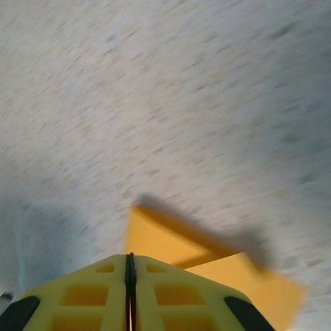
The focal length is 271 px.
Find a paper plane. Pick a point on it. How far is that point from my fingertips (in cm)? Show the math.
Where the fingertips would meet: at (130, 268), depth: about 9.3 cm
Paper plane: at (163, 238), depth: about 15.5 cm
Forward = object depth - fingertip depth = 15.5 - 9.3 = 6.2 cm
Right of the fingertips: about 2.0 cm
Down from the fingertips: about 0.6 cm
Distance = sqrt(forward^2 + right^2 + down^2) = sqrt(6.2^2 + 2.0^2 + 0.6^2) = 6.5 cm
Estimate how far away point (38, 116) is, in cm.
26.0
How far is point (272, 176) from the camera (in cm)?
11.6
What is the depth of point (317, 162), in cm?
10.4
